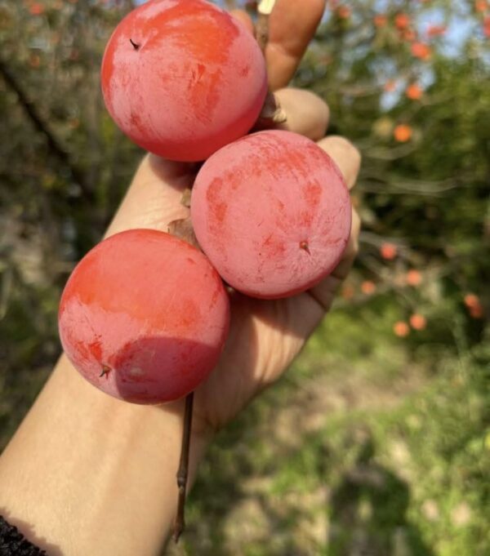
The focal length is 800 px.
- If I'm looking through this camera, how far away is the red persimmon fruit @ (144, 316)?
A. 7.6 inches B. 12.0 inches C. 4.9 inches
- B
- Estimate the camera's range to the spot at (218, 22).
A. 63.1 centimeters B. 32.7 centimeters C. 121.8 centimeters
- B
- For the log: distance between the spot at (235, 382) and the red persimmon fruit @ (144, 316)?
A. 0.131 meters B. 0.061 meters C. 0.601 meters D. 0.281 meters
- A
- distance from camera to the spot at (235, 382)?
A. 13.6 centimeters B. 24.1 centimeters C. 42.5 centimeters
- C
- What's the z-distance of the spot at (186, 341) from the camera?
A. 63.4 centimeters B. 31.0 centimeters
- B
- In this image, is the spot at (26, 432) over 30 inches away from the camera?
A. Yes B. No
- B
